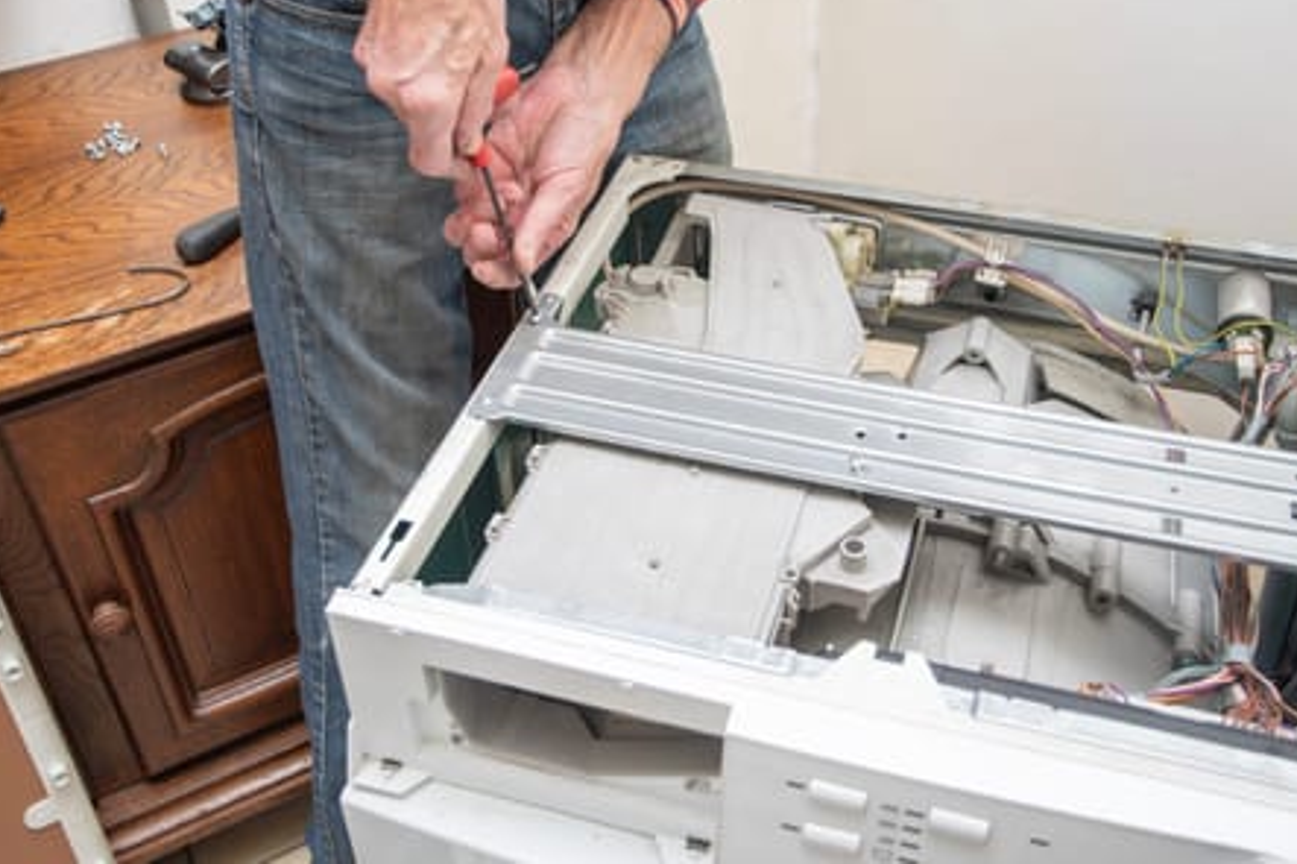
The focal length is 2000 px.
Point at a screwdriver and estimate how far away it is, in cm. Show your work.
Position in the image: (496, 203)
Opposite edges: (499, 74), (534, 314)
Size in the image = sqrt((534 - 499)**2 + (314 - 74)**2) = 243 px
True size ~ 17.0 cm
Distance = focal length * true size / size in the image = 2000 * 17.0 / 243 = 139.9 cm
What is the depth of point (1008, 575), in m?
1.38
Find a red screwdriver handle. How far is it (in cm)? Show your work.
Position in the image: (502, 95)
Opposite edges: (478, 168), (513, 68)
Size in the image = sqrt((513 - 478)**2 + (168 - 68)**2) = 106 px
True size ~ 7.4 cm
Distance = focal length * true size / size in the image = 2000 * 7.4 / 106 = 139.6 cm
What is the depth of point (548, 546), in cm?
130.0
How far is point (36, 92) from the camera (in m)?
2.04
